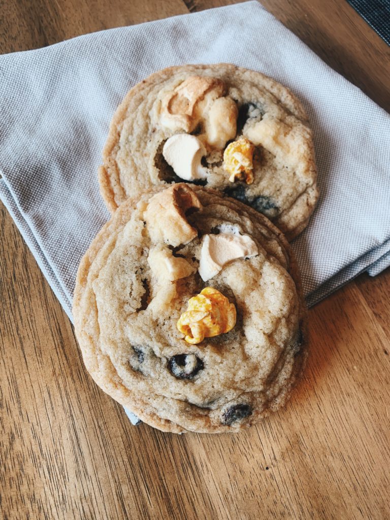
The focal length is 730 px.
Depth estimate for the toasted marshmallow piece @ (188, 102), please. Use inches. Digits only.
12.1

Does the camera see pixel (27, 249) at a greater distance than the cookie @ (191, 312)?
Yes

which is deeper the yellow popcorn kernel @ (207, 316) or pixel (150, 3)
pixel (150, 3)

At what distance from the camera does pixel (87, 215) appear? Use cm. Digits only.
31.6

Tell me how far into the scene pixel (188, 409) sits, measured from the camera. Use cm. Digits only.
27.4

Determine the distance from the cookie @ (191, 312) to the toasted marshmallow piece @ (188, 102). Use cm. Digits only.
9.6

